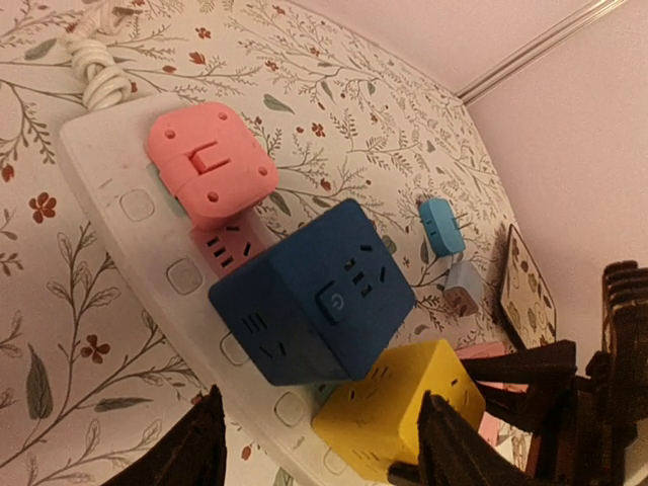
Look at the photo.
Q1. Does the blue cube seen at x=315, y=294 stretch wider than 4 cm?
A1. Yes

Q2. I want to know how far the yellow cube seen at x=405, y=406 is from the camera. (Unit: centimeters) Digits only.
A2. 12.8

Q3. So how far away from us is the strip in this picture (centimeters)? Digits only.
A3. 14.4

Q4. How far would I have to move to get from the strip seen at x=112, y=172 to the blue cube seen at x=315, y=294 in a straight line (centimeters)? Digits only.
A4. 11.3

